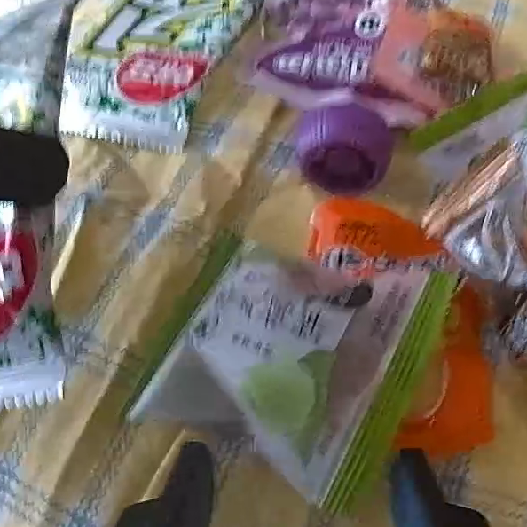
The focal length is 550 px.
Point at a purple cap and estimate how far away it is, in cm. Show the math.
Pixel: (342, 142)
Opposite edges: (295, 148), (392, 148)
Apparent size = 392 - 295 = 97 px
Real size ≈ 3.0 cm
Distance from the camera = focal length × real size / apparent size = 550 × 3.0 / 97 = 17.0 cm
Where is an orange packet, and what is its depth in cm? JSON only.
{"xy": [351, 234], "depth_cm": 16.2}
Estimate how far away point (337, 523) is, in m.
0.13
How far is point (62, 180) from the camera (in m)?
0.12
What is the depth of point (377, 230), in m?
0.16
